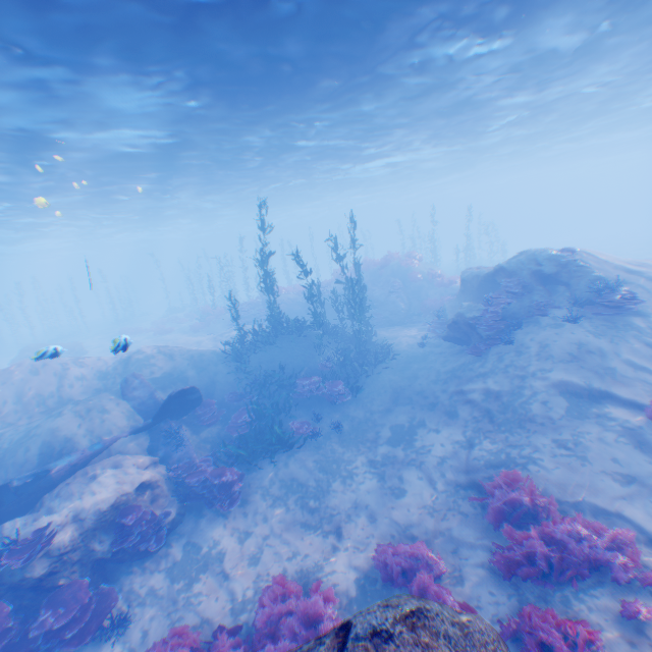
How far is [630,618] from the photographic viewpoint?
202 inches

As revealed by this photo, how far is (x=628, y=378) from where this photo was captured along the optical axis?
384 inches

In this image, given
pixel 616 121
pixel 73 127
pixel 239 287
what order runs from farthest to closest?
pixel 239 287
pixel 616 121
pixel 73 127

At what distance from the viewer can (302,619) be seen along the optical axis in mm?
6660

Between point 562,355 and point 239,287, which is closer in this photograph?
point 562,355

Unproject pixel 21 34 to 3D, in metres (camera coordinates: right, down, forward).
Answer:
(-7.72, -7.41, 8.27)

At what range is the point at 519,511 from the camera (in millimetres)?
7508

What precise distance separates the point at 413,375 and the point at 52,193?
26908 millimetres

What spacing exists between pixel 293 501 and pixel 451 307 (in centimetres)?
1306

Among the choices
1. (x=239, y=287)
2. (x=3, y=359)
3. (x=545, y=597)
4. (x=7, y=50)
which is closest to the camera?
(x=545, y=597)

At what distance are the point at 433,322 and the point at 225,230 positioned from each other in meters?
69.6

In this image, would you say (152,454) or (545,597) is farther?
(152,454)

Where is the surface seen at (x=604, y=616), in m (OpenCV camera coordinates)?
(4.49, 4.69, 5.25)

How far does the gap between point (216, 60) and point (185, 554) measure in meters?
15.4

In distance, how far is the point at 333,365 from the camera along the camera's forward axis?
648 inches

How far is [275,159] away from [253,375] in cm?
1650

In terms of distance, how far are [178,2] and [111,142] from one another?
10262mm

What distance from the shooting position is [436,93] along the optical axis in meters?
16.4

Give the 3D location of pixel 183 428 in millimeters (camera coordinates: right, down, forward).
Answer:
(-5688, 4098, 13047)

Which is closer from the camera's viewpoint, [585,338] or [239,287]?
[585,338]

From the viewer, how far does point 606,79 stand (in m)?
18.5

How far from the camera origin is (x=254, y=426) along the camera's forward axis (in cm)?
1320

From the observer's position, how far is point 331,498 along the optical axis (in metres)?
10.5
